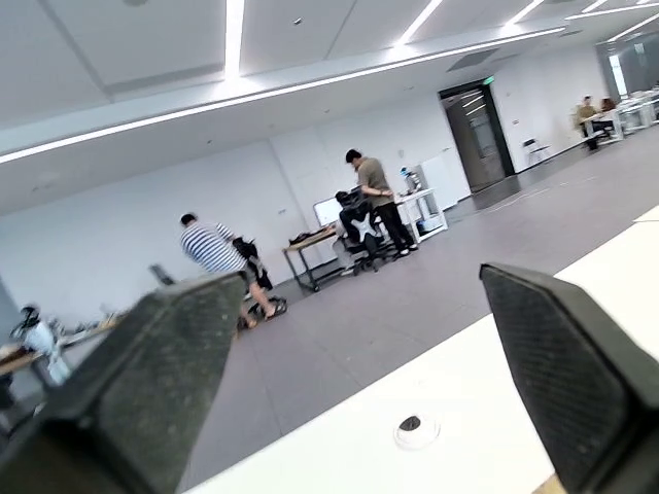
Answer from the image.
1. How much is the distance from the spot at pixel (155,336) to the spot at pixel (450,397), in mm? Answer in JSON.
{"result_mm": 445}
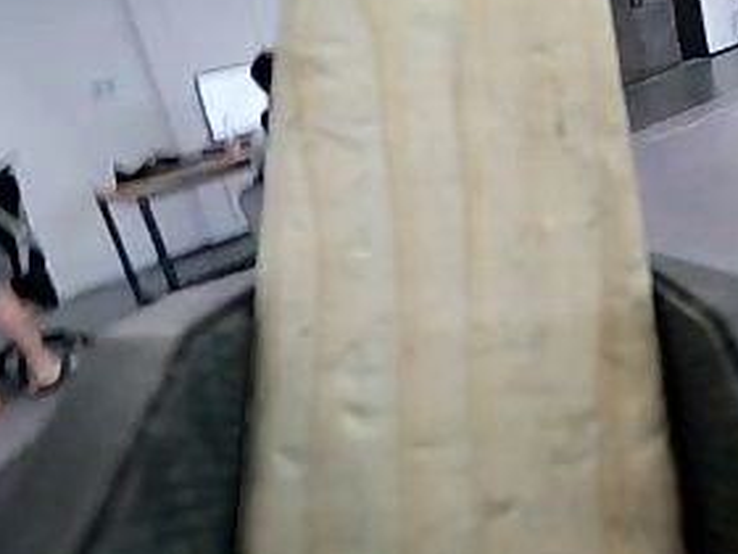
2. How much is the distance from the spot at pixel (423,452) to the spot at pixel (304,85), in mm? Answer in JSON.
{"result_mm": 41}
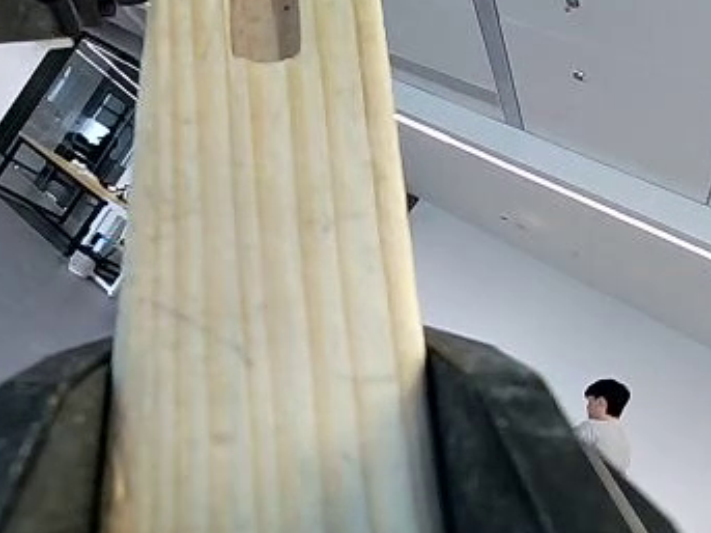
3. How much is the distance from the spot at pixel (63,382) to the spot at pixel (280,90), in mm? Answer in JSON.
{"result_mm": 56}
